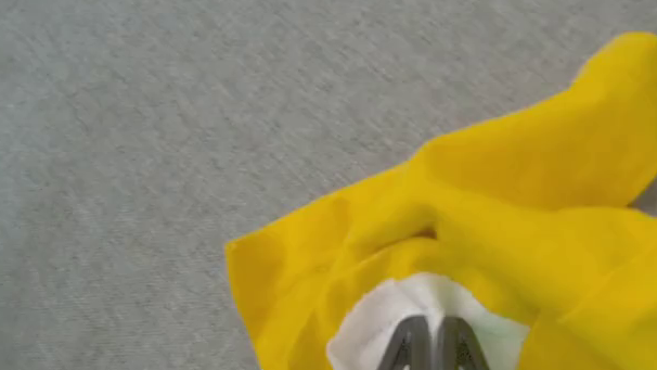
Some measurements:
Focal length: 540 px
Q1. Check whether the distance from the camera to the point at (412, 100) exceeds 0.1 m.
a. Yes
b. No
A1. a

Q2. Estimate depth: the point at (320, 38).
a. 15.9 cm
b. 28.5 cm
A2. a

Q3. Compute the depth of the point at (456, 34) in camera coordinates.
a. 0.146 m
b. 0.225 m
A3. a

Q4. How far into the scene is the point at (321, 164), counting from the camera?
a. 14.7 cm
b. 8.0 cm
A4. a

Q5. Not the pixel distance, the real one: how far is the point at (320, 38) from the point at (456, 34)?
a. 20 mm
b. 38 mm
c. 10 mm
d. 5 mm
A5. b

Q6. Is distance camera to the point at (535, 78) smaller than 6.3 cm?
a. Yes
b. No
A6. b

